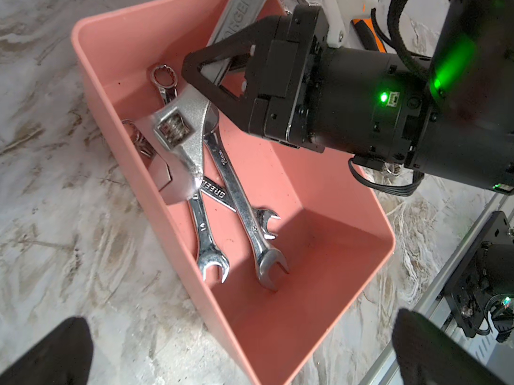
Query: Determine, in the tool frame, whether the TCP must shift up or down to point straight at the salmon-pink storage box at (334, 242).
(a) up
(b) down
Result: b
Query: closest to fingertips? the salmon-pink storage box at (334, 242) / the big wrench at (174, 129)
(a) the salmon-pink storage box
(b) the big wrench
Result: b
